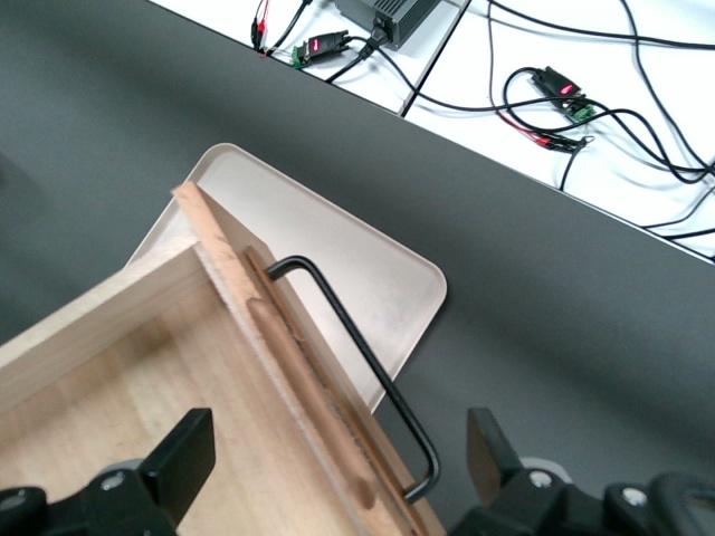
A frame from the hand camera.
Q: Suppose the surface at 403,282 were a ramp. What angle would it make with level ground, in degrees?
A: 1°
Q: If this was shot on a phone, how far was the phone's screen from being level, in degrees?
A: 13°
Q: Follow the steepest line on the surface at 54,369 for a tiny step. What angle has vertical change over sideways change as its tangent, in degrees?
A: 89°
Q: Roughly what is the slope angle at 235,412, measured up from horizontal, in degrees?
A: 6°
